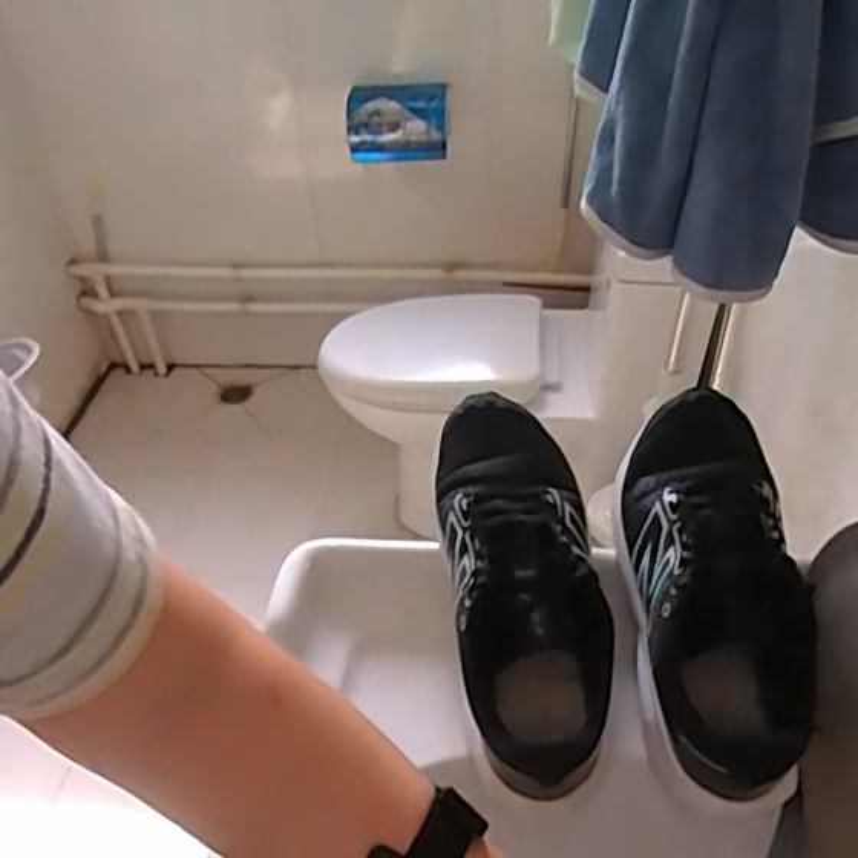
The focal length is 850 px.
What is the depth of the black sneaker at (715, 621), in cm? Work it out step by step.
Edge pixels: (685, 389), (750, 805)
Actual size across the view ≈ 26.6 cm
Size in the image = √((750 - 685)² + (805 - 389)²) = 421 px
Distance = focal length × actual size / size in the image = 850 × 26.6 / 421 = 53.7 cm
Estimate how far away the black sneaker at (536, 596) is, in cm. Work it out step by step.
Edge pixels: (497, 394), (559, 798)
Actual size across the view ≈ 26.0 cm
Size in the image = √((559 - 497)² + (798 - 394)²) = 409 px
Distance = focal length × actual size / size in the image = 850 × 26.0 / 409 = 54.0 cm
